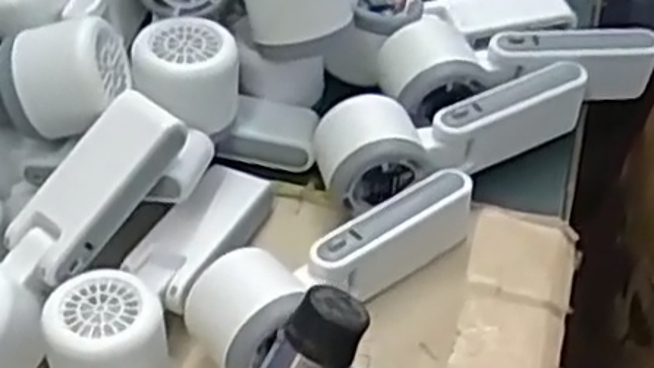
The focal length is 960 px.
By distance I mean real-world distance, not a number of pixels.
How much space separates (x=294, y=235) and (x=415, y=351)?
10.7 centimetres

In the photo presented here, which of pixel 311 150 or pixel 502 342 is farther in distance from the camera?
pixel 311 150

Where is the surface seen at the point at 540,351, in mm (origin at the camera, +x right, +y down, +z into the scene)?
(110, 86, 494)

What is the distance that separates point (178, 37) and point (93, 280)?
0.145 metres

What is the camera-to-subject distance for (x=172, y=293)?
19.04 inches

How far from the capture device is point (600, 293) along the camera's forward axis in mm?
992

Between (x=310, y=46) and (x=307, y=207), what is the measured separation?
3.61 inches

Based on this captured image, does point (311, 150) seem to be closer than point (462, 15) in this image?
Yes

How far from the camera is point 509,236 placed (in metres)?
0.540

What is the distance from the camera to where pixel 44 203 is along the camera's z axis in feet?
1.545

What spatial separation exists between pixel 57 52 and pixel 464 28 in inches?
10.46

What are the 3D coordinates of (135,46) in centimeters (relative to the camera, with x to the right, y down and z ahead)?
(-10.4, -7.5, 52.3)

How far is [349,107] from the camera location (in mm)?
544

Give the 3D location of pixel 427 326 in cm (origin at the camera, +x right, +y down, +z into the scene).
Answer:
(5.2, 7.5, 50.1)

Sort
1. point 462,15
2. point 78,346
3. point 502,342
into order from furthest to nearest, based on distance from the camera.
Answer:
point 462,15 > point 502,342 > point 78,346

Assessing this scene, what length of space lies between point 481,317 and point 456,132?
0.342ft

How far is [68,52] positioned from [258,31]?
4.28 inches

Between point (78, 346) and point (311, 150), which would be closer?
point (78, 346)

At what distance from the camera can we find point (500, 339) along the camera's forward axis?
49.6 cm

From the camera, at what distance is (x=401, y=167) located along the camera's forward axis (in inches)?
20.53

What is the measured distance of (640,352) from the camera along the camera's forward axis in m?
0.856

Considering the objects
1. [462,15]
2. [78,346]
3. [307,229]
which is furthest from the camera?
[462,15]

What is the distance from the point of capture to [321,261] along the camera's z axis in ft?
1.570
